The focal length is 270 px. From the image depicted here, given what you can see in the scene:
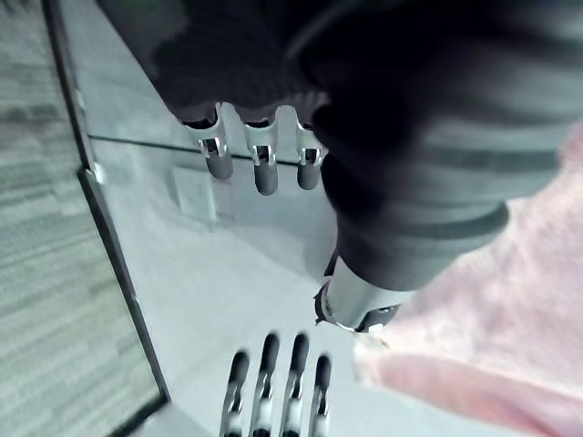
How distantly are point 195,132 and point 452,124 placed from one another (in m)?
0.152

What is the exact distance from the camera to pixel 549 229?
0.739ft

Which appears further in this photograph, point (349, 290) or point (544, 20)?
point (349, 290)

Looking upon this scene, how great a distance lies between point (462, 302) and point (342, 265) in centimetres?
20.6

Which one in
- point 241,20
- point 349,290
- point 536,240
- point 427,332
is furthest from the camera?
point 427,332

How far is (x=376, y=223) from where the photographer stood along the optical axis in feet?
0.362

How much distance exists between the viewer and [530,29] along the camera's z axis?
0.045 metres

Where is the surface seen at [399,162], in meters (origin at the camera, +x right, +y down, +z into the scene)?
(0.029, -0.019, 0.080)

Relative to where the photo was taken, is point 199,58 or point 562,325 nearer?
point 199,58

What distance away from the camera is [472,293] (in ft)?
0.924

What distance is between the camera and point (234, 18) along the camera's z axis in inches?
2.71

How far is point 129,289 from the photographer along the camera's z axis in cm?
80.1

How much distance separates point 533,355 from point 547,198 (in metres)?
0.161

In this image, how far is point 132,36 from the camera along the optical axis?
8.4 centimetres

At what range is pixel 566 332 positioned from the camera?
0.813ft

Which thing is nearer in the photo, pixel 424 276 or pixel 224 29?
pixel 224 29

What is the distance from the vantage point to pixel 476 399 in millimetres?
321

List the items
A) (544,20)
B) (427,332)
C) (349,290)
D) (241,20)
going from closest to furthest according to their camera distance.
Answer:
(544,20) → (241,20) → (349,290) → (427,332)

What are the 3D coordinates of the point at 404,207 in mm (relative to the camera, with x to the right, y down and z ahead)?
(38, -7, 100)

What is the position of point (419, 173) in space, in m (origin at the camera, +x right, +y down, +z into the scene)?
(0.037, -0.017, 0.084)

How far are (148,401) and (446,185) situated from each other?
116.7 cm

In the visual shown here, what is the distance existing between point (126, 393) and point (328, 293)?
98.2 centimetres
